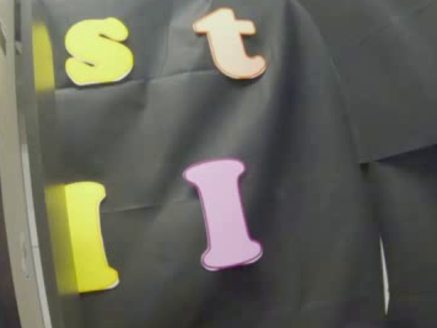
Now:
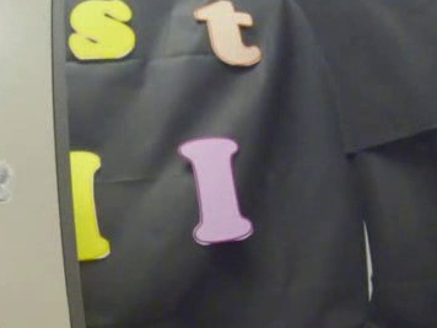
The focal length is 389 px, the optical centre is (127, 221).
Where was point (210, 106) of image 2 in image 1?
[215, 124]
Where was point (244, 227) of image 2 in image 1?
[254, 251]
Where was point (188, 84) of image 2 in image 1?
[191, 102]
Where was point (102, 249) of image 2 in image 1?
[111, 280]
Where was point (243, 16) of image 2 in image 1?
[245, 24]
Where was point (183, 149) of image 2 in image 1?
[188, 173]
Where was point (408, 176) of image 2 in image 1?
[422, 190]
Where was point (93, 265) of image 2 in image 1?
[100, 295]
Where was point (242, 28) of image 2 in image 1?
[244, 38]
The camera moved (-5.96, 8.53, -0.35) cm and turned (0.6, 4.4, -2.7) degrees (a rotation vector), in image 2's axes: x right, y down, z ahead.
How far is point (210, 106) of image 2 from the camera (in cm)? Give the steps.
Match in image 1: (215, 124)
Lens distortion: too large to triangulate
Estimated depth ≈ 101.2 cm
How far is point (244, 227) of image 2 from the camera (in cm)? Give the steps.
Match in image 1: (254, 251)
Lens distortion: too large to triangulate
Estimated depth ≈ 94.8 cm
